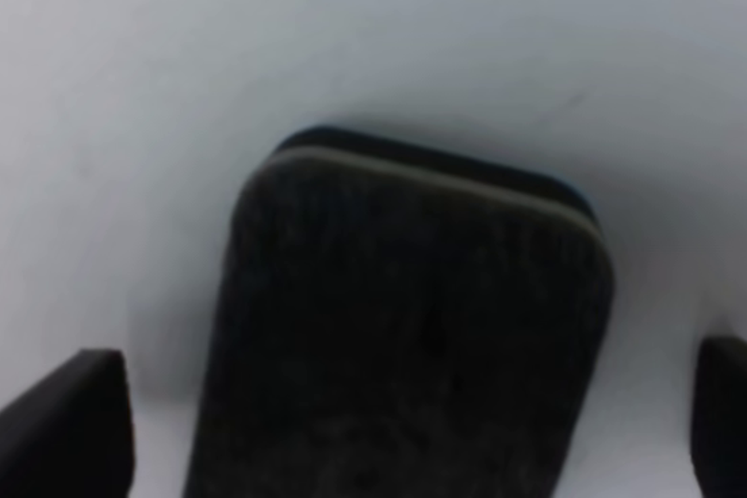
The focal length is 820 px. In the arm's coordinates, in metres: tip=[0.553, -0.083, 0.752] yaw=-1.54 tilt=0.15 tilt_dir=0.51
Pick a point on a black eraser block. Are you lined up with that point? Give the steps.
Black eraser block: pixel (408, 321)
Where the gripper would land: (408, 381)
Offset right in the image ≈ 0.000 m
Offset up in the image ≈ 0.012 m
Image right, in the arm's axes = (cos(yaw), sin(yaw)) = (cos(-1.54), sin(-1.54)) = (0.031, -1.000)
Image up, in the arm's axes = (-sin(yaw), cos(yaw)) = (1.000, 0.031)
Move = offset right · image right + offset up · image up = 0.000 · (0.031, -1.000) + 0.012 · (1.000, 0.031) = (0.012, 0.000) m
New position = tip + move = (0.553, -0.083) + (0.012, 0.000) = (0.565, -0.083) m
Distance to move = √(0.012² + 0.000²) = 0.012 m
Lined up (within 0.02 m)? 0.012 < 0.02, so yes
